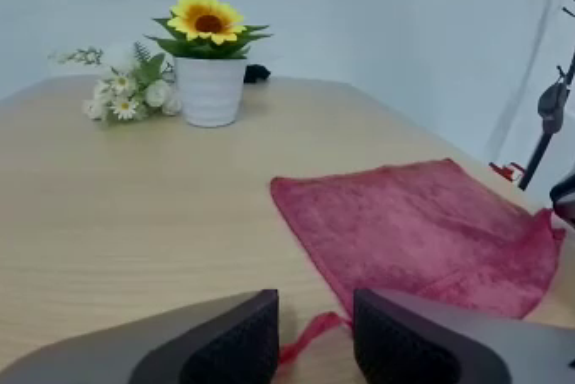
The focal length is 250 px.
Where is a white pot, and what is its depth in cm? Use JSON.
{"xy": [212, 85], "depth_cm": 31.8}
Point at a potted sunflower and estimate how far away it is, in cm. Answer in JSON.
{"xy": [207, 43], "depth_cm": 27.8}
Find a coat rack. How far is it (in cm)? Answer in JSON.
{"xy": [553, 124], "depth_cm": 101.8}
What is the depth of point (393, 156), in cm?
36.0
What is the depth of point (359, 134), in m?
0.42
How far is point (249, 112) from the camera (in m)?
0.44
